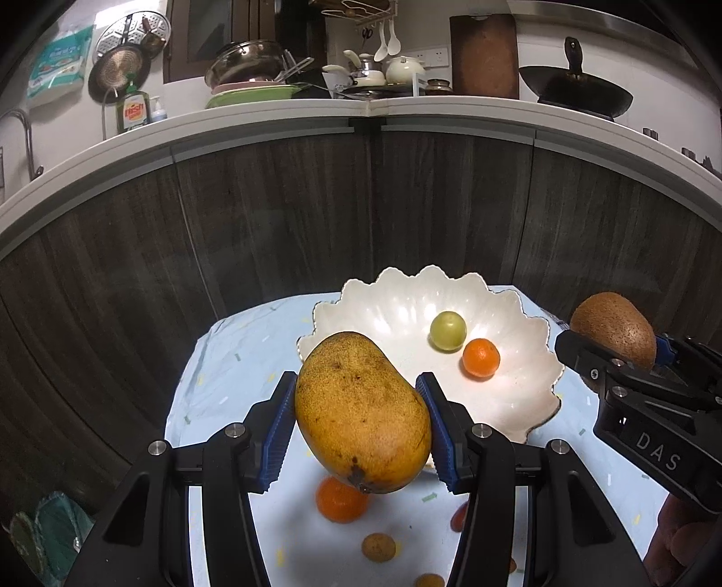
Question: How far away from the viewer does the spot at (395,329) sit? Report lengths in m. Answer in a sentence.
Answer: Seen from the camera, the spot at (395,329) lies at a depth of 0.38 meters.

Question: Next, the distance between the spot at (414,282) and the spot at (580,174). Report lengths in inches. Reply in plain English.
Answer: Straight-line distance, the spot at (414,282) to the spot at (580,174): 14 inches.

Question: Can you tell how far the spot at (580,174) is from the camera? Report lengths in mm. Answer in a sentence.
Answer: The spot at (580,174) is at a depth of 303 millimeters.

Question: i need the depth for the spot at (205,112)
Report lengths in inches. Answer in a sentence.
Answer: The spot at (205,112) is at a depth of 12 inches.

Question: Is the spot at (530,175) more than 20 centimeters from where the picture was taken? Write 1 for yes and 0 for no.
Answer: 1

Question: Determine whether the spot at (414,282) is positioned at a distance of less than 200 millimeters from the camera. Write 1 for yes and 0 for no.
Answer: 0

